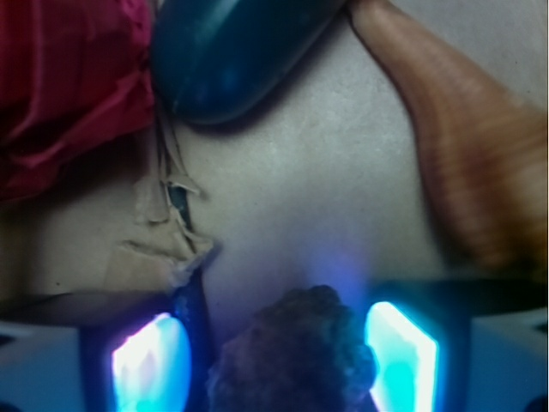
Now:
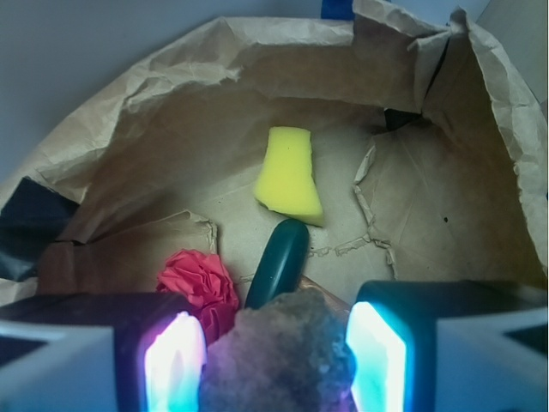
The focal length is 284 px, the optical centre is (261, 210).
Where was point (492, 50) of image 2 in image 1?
out of view
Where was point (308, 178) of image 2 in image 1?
out of view
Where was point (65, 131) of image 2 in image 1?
out of view
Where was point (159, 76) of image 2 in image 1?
out of view
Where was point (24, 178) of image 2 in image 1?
out of view
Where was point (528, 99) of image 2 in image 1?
out of view
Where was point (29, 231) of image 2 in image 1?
out of view
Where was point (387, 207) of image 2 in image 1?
out of view
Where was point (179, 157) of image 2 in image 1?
out of view
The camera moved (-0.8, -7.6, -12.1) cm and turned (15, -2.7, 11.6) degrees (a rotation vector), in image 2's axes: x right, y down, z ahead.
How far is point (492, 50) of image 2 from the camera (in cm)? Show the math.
Match in image 1: out of view, so can't triangulate
Depth by eye: about 8.5 cm
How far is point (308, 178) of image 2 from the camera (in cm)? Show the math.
Match in image 1: out of view, so can't triangulate
Depth by eye: about 17.6 cm
